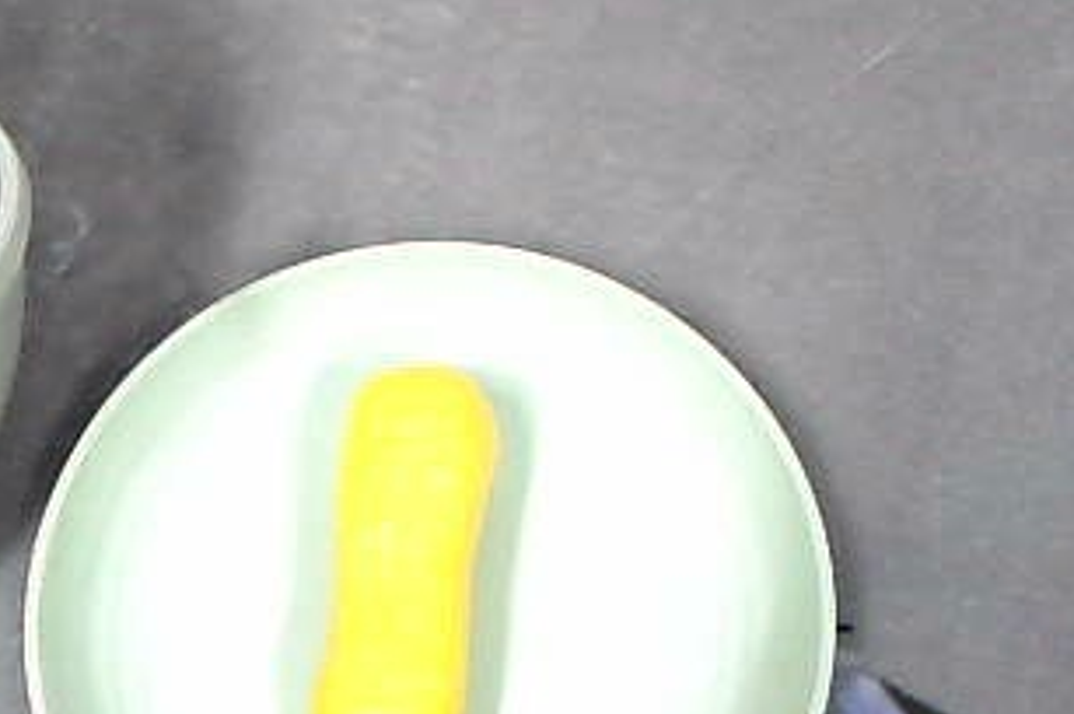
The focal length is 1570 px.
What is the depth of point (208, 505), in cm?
42.6
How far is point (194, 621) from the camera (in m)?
0.413
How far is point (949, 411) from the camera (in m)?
0.423
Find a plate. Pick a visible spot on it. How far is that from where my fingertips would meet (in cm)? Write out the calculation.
Where the fingertips would meet: at (351, 708), depth ≈ 13.4 cm
Plate: at (655, 628), depth ≈ 39.9 cm
Forward = object depth - fingertip depth = 39.9 - 13.4 = 26.5 cm
Right of the fingertips ≈ 7.7 cm
Down from the fingertips ≈ 3.1 cm
Distance = √(forward² + right² + down²) = √(26.5² + 7.7² + 3.1²) = 27.8 cm
